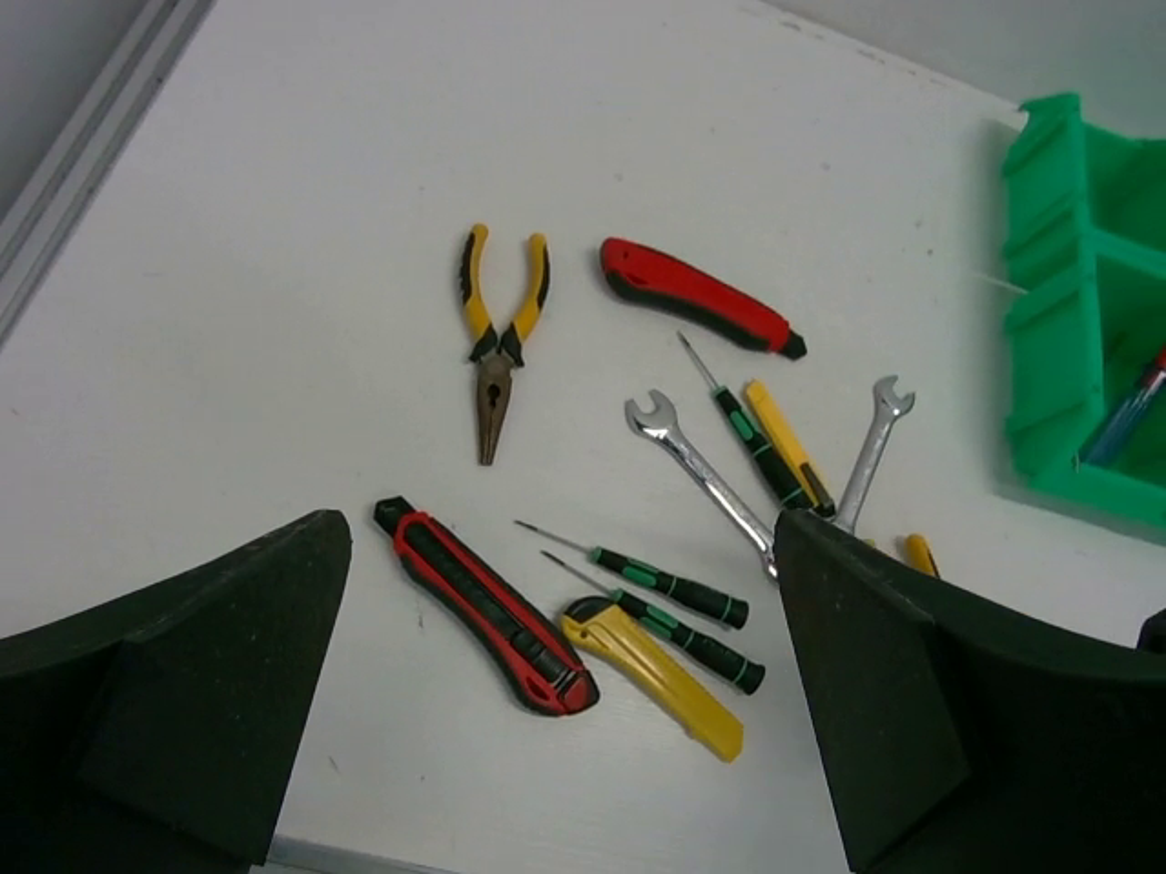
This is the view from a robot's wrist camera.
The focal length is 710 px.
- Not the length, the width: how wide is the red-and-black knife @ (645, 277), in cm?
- 3.1 cm
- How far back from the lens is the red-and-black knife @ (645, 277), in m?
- 0.466 m
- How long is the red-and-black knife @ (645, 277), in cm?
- 15.3 cm
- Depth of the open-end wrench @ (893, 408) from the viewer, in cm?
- 50.3 cm
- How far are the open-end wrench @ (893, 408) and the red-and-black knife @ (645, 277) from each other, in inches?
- 7.9 in
